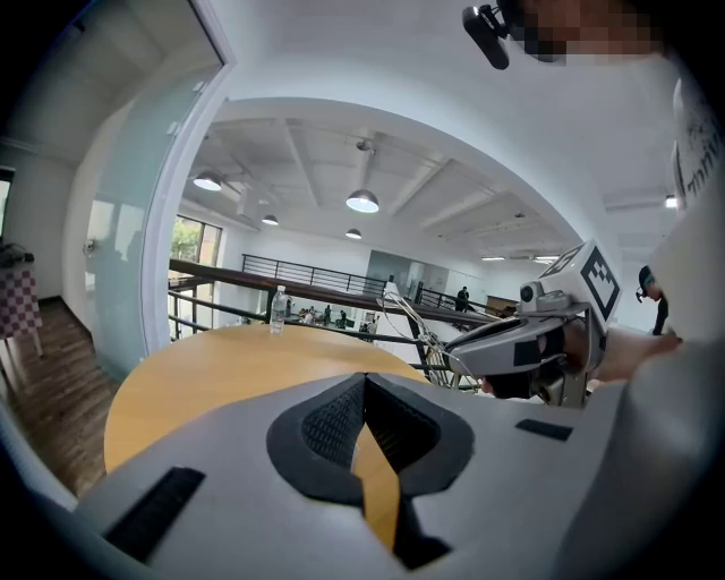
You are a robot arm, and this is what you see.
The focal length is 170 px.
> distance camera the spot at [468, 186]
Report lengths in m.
About 3.297m.
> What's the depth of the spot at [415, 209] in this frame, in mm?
About 5361mm.
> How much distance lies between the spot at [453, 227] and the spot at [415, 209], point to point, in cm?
About 163.2cm.
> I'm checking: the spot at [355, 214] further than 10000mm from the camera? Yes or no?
No.
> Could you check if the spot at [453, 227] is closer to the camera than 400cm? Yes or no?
No.
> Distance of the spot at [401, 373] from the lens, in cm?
About 64.3cm.
